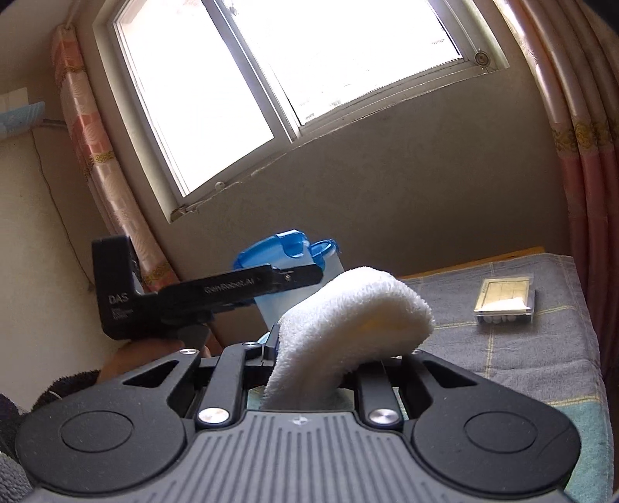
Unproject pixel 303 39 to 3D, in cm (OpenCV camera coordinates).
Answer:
(1.1, -78.1, 77.3)

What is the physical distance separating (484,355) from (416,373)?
317mm

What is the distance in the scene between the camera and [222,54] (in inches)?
34.11

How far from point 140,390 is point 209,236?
1166 millimetres

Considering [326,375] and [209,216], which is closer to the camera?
[326,375]

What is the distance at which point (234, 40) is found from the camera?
2.543 feet

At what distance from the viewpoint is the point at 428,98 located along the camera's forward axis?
56.7 cm

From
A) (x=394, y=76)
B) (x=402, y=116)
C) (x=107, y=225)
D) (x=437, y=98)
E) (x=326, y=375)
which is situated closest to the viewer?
(x=326, y=375)

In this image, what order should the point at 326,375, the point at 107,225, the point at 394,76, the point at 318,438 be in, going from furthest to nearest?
the point at 107,225, the point at 394,76, the point at 326,375, the point at 318,438

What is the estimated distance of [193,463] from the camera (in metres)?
0.04

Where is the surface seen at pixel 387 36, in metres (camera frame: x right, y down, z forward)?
(0.271, -0.711, 0.657)

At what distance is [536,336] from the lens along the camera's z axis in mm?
267

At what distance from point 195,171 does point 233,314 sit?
0.69 metres

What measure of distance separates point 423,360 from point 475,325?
1.172 feet

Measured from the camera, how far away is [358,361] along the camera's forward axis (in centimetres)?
8.1

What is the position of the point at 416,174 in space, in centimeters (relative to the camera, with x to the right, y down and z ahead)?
(30.1, -23.5, 67.7)

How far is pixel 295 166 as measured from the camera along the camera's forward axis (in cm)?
83.4

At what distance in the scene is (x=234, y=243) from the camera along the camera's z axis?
111.0cm

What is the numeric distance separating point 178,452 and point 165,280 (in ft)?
4.83

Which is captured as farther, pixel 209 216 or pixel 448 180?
pixel 209 216

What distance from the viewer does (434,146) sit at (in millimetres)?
619

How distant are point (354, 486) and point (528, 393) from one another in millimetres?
309

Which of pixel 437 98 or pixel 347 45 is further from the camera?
pixel 347 45
